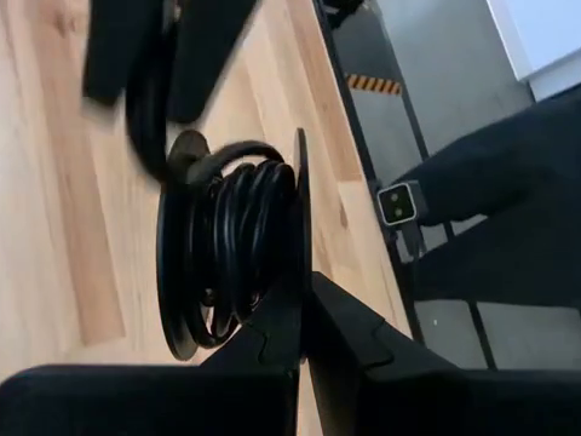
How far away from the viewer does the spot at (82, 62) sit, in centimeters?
I'd say 32.2 cm.
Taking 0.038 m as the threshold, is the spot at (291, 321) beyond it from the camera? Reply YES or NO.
YES
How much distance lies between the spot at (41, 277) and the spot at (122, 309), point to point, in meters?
Just about 0.061 m.
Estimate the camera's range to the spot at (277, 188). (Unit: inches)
Around 4.5 in.
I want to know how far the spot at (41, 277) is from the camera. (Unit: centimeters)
26.5 cm.
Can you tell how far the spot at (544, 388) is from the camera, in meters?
0.036 m, roughly.
